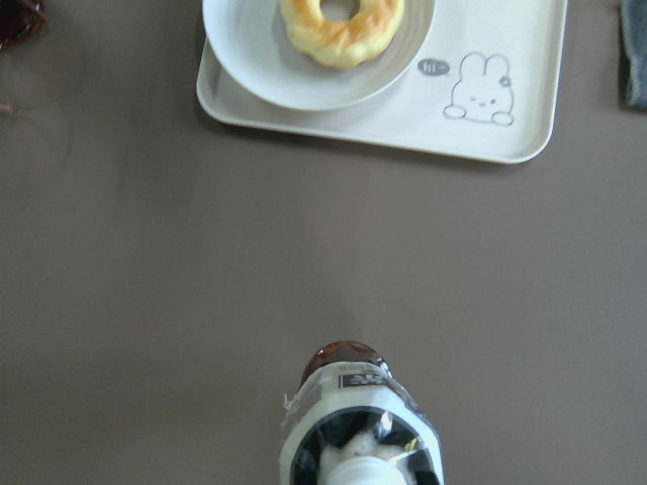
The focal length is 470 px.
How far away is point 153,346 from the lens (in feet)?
1.299

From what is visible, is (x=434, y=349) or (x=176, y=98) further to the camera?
(x=176, y=98)

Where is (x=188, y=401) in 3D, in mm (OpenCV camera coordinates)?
(-113, 134, 388)

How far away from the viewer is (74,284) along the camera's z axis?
406 millimetres

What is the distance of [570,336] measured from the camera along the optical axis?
38.0 cm

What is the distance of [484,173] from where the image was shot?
0.400 m

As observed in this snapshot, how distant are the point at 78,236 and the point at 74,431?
16.5 centimetres

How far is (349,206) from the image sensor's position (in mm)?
402

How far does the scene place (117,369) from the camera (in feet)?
1.295

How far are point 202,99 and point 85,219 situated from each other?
14.8 cm

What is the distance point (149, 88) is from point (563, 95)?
368mm

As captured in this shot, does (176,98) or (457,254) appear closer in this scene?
(457,254)

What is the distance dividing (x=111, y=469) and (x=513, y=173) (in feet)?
1.369

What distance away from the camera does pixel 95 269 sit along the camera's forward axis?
1.335 ft

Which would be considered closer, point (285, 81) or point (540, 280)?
point (540, 280)

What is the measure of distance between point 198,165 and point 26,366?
0.743 ft

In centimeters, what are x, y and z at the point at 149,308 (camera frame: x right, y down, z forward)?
(-15.0, 5.8, 40.0)

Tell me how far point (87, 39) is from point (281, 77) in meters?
0.189

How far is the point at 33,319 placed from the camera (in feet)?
1.325

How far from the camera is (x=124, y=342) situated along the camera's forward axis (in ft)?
1.304

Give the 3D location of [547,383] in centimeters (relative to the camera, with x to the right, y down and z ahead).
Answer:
(17.9, 11.5, 37.6)
